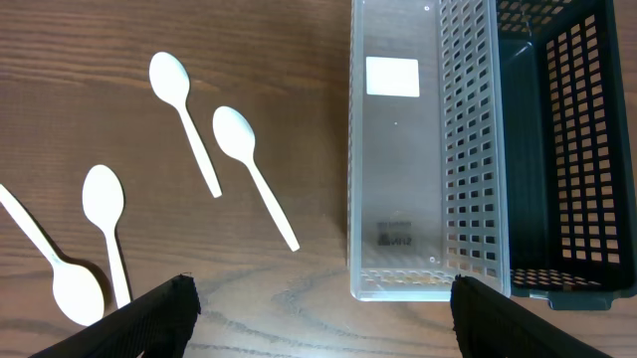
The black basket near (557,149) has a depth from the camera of 35 centimeters.
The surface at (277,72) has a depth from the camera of 35 centimeters.
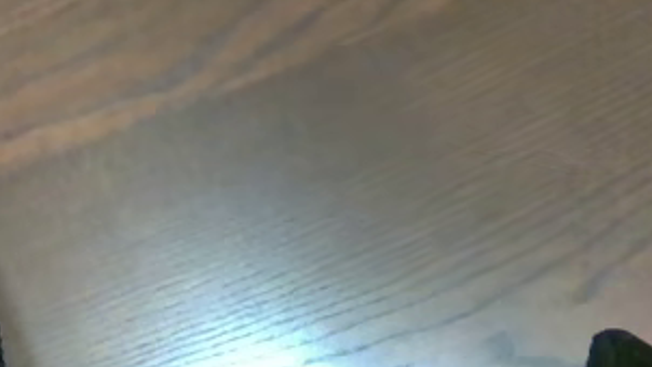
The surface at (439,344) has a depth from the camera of 41 centimeters.
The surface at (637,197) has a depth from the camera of 39 centimeters.
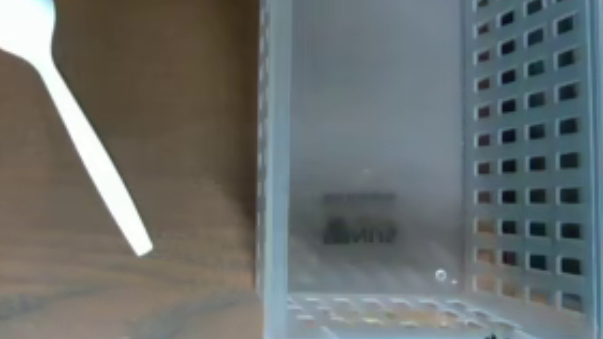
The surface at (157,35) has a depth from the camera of 33 centimeters.
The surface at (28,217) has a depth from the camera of 31 centimeters.
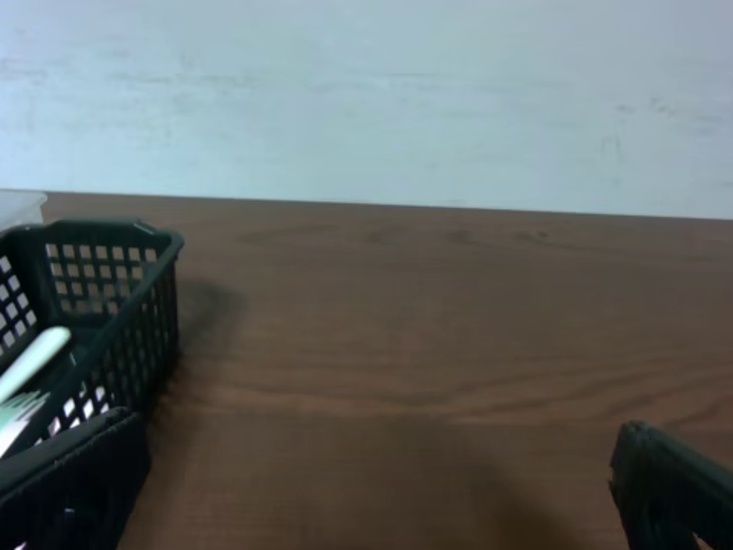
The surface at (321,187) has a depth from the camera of 61 centimeters.
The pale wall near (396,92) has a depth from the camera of 55 centimeters.
